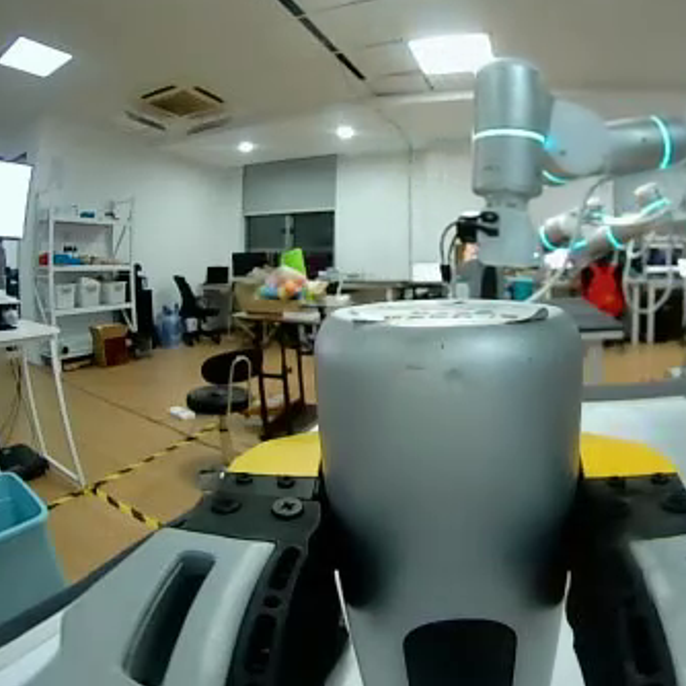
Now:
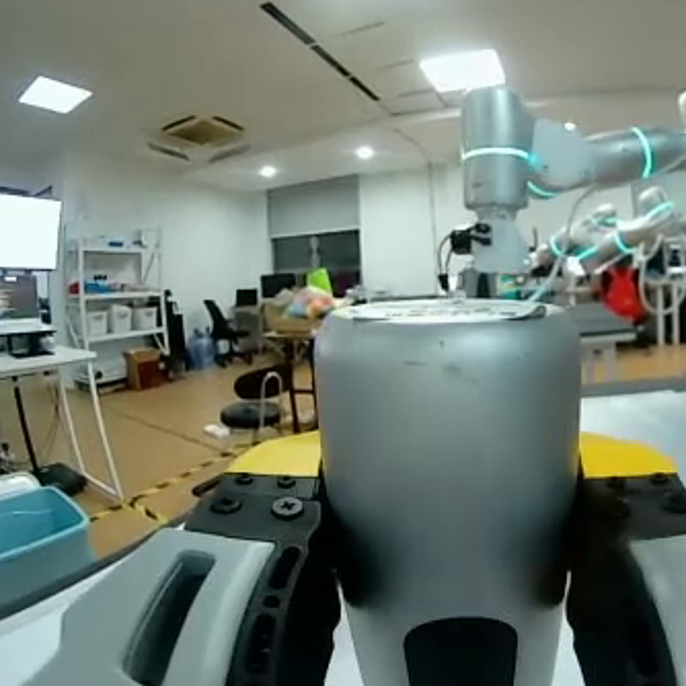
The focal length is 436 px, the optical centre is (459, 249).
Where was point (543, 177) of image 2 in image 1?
[559, 163]
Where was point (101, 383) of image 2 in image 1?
[67, 358]
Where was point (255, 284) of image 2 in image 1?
[226, 262]
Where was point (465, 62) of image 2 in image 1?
[456, 45]
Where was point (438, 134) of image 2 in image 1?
[421, 117]
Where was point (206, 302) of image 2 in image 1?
[176, 279]
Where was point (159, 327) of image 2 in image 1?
[127, 302]
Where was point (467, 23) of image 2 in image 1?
[464, 6]
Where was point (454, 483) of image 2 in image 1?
moved
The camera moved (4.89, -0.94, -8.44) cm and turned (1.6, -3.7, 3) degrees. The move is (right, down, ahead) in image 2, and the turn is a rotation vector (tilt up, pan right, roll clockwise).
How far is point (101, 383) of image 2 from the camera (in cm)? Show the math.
Same point in image 1: (67, 358)
Lens distortion: too large to triangulate
Depth: about 306.8 cm
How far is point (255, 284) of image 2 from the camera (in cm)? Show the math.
Same point in image 1: (226, 262)
Lens distortion: too large to triangulate
Depth: about 567.7 cm
